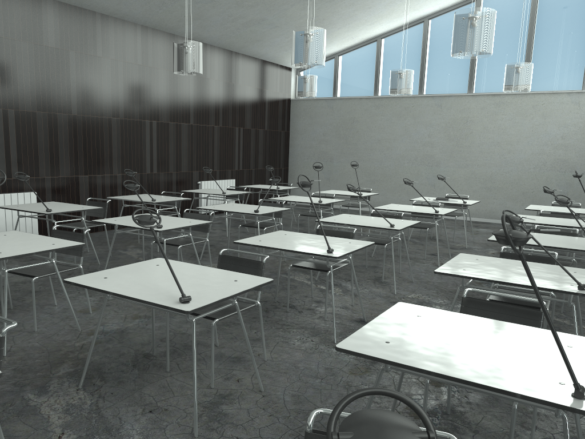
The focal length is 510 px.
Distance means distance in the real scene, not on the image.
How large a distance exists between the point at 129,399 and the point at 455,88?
9564 mm

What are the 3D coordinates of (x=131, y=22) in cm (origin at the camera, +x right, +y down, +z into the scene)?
(-255, -311, 801)

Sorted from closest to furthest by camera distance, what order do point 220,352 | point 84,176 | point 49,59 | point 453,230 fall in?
point 220,352 → point 49,59 → point 84,176 → point 453,230

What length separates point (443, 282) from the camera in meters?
5.41

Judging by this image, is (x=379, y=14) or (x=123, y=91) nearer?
(x=123, y=91)

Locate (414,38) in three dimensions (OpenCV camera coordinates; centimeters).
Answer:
(262, -388, 1086)

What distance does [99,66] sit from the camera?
7.57 meters

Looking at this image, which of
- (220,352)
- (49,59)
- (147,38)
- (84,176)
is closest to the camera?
(220,352)

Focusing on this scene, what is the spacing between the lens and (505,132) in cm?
986

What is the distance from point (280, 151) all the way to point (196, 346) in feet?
29.3

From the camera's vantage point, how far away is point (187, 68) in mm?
6099

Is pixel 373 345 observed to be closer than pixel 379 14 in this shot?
Yes

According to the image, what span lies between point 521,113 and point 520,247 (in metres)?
9.10

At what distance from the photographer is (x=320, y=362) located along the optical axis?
10.9 feet

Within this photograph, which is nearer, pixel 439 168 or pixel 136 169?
pixel 136 169

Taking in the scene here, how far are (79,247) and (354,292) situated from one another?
2.52 m

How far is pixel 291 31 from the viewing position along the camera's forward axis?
9.85 meters

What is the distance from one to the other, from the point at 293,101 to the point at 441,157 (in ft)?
12.6

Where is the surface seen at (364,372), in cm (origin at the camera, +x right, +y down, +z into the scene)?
(45, 97, 320)

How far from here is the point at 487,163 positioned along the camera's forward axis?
1009cm

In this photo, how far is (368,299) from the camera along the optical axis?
4.74 meters

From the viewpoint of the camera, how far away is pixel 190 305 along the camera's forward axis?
2.33 m

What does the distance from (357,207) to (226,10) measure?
3944 mm
